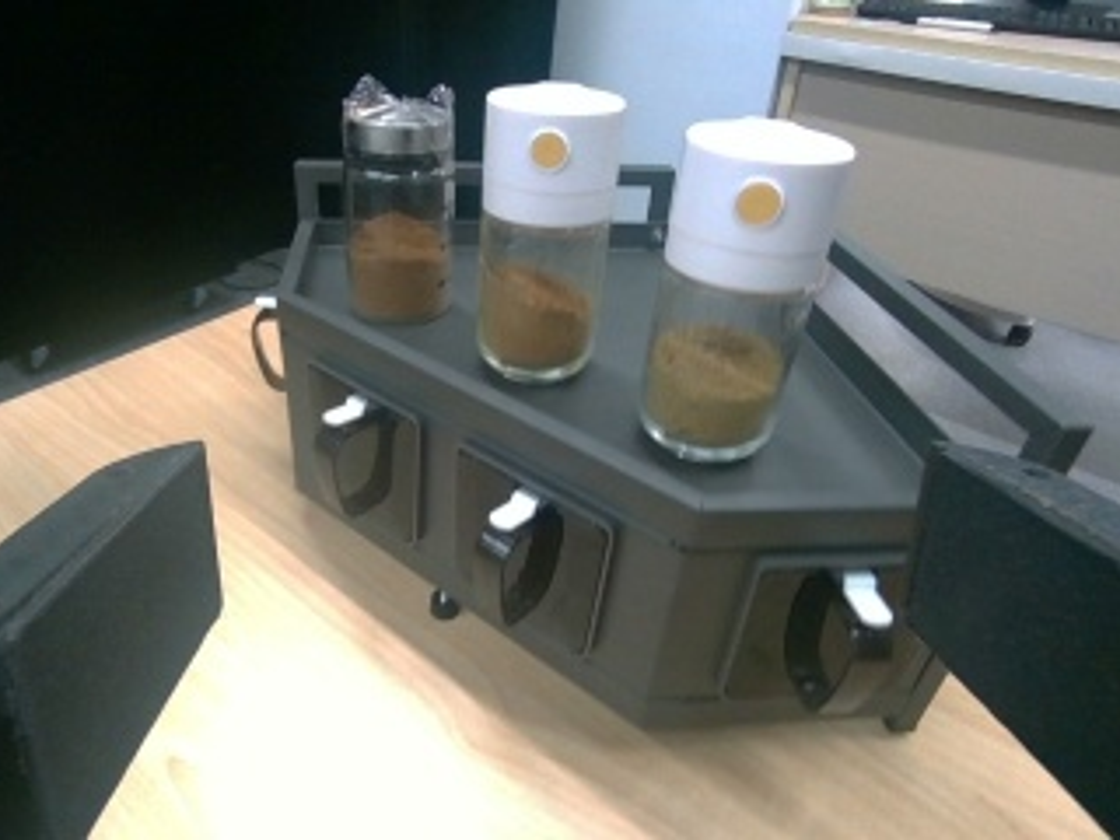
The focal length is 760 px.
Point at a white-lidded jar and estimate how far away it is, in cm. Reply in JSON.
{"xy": [764, 166], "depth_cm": 26.0}
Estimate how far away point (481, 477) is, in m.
0.348
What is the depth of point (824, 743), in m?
0.370
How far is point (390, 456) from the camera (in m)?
0.400
